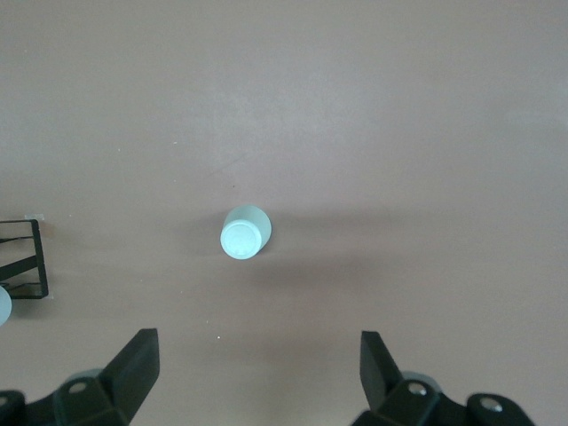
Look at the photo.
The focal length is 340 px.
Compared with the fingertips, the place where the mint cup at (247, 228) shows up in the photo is higher.
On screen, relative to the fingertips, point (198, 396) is lower.
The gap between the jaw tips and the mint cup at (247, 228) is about 304 mm.
